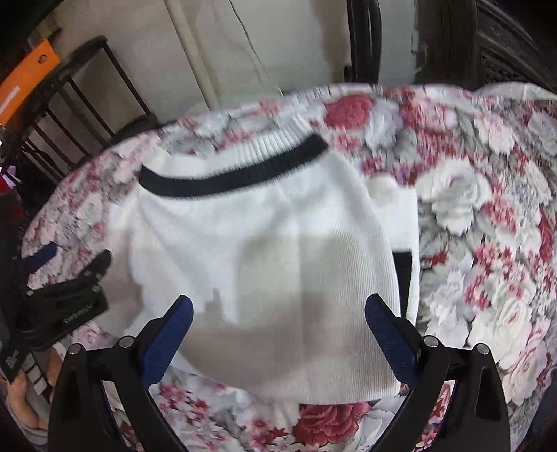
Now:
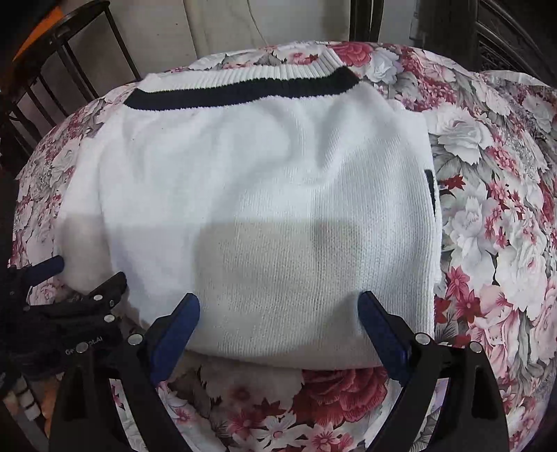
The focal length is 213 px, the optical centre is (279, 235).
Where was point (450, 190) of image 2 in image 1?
[432, 267]
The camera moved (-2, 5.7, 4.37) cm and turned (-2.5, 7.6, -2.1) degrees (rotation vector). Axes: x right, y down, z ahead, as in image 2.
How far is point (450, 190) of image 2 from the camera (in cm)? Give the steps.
Match in image 1: (432, 267)
Lens distortion: too large to triangulate
Depth ≈ 11.8 cm
